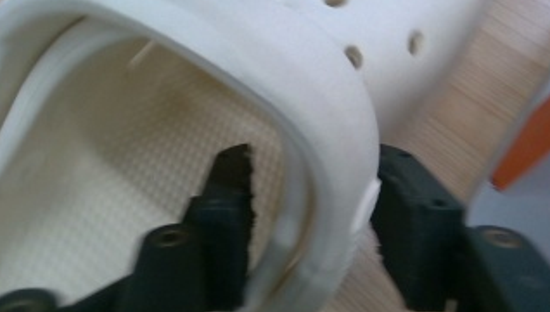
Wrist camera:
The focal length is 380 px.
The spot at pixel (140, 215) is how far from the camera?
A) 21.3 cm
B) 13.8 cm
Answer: B
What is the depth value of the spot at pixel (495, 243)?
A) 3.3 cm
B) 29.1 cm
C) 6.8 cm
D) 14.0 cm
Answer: C
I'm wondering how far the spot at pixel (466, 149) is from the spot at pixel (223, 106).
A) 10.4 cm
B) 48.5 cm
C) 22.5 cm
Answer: A
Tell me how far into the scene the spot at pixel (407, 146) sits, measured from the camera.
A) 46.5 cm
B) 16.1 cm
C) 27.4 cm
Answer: B
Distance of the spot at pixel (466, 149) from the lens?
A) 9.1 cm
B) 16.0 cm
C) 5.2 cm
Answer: B
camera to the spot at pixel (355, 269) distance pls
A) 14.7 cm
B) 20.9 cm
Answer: A
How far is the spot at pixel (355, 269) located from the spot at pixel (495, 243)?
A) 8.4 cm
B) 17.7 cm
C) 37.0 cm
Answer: A
